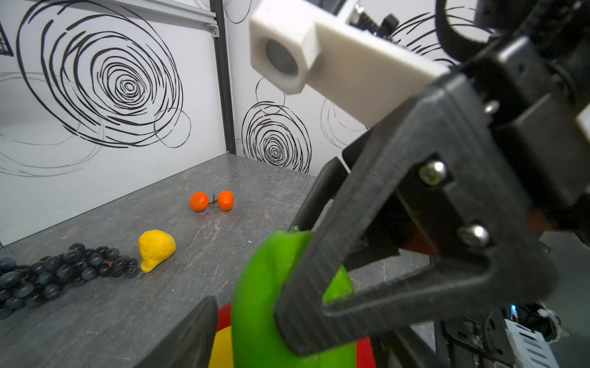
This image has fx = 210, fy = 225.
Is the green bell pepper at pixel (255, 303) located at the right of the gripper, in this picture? no
